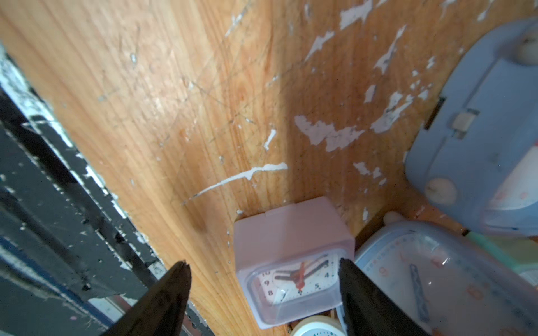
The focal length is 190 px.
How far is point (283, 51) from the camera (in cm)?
7.7
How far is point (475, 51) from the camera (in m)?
0.084
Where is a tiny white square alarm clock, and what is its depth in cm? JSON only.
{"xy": [292, 243], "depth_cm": 9.4}
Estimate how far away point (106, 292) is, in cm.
12.4
